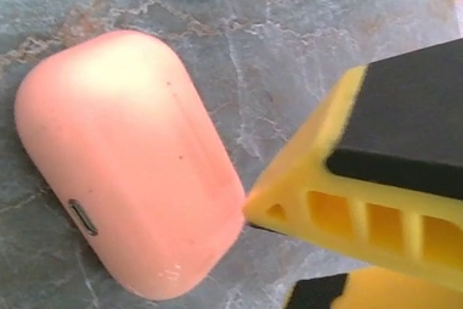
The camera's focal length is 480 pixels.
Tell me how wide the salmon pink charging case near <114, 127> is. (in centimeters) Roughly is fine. 4 cm
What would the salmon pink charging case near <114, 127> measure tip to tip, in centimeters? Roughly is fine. 6 cm
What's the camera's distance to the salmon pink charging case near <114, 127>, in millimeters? 96 mm
